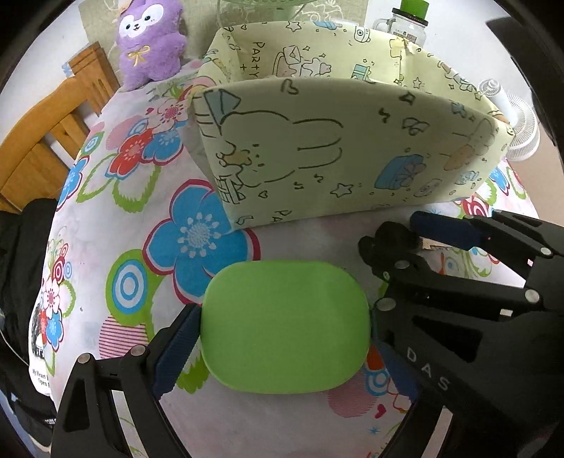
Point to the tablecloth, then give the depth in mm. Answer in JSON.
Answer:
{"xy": [116, 218], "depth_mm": 145}

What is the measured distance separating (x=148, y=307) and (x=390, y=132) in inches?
6.59

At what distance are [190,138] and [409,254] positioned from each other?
0.108m

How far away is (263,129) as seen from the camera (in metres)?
0.067

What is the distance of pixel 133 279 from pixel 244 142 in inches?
4.96

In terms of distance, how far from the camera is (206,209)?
0.482 ft

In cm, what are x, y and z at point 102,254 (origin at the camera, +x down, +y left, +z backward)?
(0.7, 15.2, -13.3)

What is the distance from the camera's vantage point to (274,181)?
9.6 centimetres

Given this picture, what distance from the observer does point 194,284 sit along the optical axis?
5.03 inches

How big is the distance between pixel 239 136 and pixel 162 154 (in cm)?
15.2

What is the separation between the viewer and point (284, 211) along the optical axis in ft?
0.405

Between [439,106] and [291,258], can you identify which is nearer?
[439,106]

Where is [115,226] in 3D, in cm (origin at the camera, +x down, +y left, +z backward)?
(-1.7, 14.3, -14.2)

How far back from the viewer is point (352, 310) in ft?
0.341

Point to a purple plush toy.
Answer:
[150, 42]

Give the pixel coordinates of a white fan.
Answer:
(518,119)

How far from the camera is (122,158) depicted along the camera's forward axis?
0.173m

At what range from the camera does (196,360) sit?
0.110 metres

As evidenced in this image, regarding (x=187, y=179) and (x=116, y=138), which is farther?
(x=116, y=138)

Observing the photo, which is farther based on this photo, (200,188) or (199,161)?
(200,188)
